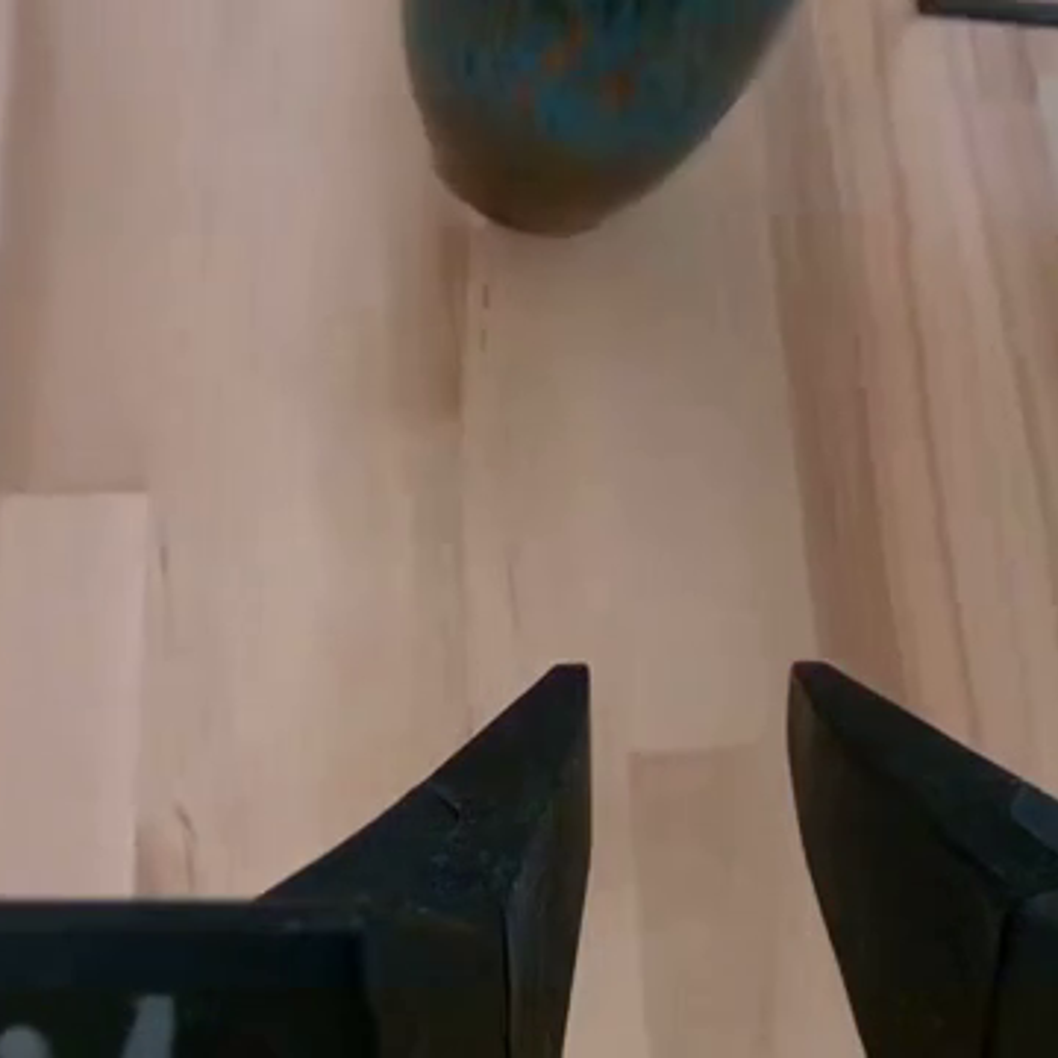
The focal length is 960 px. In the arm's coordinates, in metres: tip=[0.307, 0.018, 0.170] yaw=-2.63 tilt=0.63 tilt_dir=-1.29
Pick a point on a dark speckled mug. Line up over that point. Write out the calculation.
Dark speckled mug: at (574, 89)
Going straight down, the gripper lands at: (542, 749)
Offset right in the image: about -0.007 m (measured parallel to the ground, though from here the point appears right of the landing spot)
Offset up in the image: about 0.152 m
Image right, in the arm's axes = (cos(yaw), sin(yaw)) = (cos(-2.63), sin(-2.63)) = (-0.872, -0.490)
Image up, in the arm's axes = (-sin(yaw), cos(yaw)) = (0.490, -0.872)
Move = offset right * image right + offset up * image up = -0.007 * (-0.872, -0.490) + 0.152 * (0.490, -0.872) = (0.081, -0.129) m
Target = tip + move = (0.307, 0.018) + (0.081, -0.129) = (0.388, -0.111) m
Length of the move = sqrt(0.081^2 + (-0.129)^2) = 0.152 m
Already lined up (within 0.02 m)? 0.152 >= 0.02, so no
